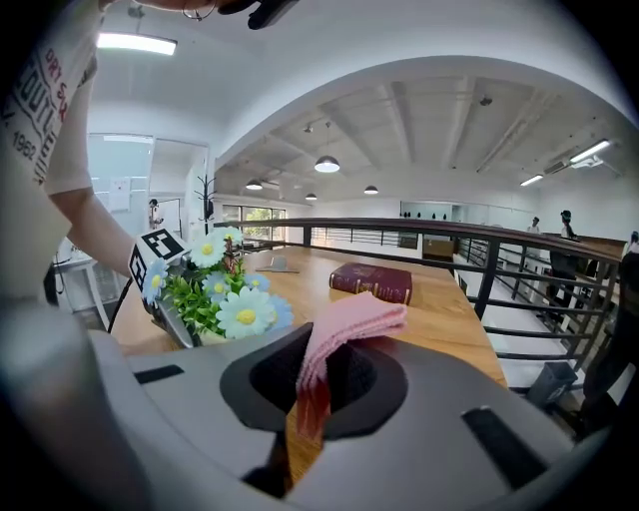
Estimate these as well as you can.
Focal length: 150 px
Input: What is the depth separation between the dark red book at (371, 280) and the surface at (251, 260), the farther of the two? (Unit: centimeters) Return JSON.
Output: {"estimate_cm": 30.3}
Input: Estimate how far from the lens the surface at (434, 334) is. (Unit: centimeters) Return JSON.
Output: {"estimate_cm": 22.2}
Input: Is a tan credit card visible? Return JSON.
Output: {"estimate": false}
